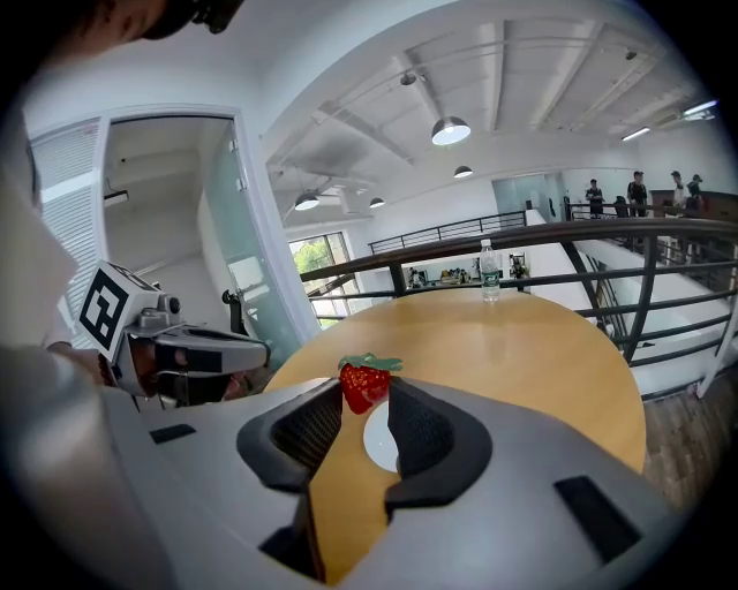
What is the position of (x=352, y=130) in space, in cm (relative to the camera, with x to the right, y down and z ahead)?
(-31.0, -321.1, 273.9)

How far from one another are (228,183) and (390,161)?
5.114 metres

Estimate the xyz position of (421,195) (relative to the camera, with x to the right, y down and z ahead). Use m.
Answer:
(1.864, -3.344, 5.470)

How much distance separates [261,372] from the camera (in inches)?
76.39

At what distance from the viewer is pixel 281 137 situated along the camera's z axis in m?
1.060

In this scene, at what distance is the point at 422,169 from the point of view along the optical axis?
498.4cm

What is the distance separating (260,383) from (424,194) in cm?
662.3

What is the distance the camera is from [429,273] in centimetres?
606.8

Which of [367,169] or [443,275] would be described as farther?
[443,275]

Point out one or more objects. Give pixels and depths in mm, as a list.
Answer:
- strawberry (363, 384): 102 mm

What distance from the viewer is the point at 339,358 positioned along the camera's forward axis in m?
0.528

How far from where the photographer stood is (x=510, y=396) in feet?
0.783

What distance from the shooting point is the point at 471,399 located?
0.066m

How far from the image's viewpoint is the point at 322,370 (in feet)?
1.621

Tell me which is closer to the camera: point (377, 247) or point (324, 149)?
point (324, 149)

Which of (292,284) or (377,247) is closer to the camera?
(292,284)

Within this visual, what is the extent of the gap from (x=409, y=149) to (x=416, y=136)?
619 mm

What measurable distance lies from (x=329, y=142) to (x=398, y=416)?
14.526 feet
